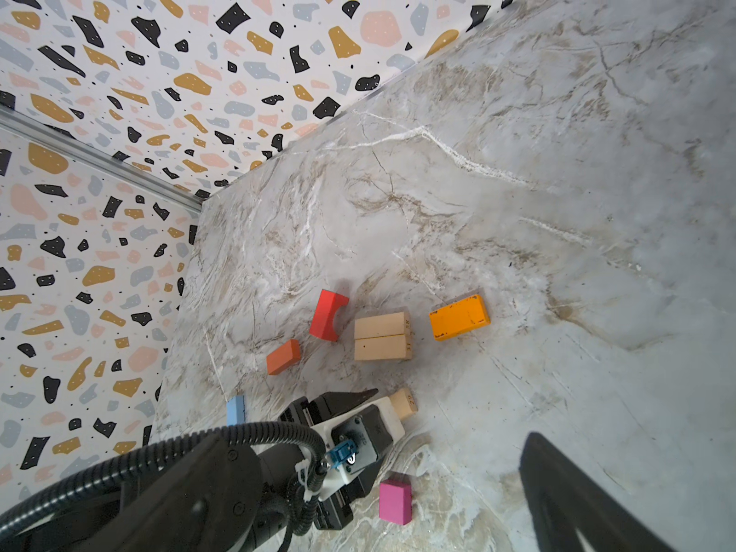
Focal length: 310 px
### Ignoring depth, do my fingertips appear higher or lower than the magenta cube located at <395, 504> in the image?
higher

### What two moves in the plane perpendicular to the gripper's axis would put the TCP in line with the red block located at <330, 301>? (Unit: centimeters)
left: 5.5 / down: 13.2

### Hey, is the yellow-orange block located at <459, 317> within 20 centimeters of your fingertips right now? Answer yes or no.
no

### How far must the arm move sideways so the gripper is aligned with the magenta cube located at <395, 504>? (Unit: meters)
right: 0.023

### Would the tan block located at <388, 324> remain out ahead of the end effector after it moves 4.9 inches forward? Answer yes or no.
yes

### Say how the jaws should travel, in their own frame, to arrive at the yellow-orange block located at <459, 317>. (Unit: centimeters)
right: 9.0 / down: 9.3 / forward: 20.3

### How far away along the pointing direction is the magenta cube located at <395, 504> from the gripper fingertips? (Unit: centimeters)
11.5

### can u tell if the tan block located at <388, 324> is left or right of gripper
right

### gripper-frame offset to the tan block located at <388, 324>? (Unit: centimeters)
right: 2.0 / down: 13.0 / forward: 24.2

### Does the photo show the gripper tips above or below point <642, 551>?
above

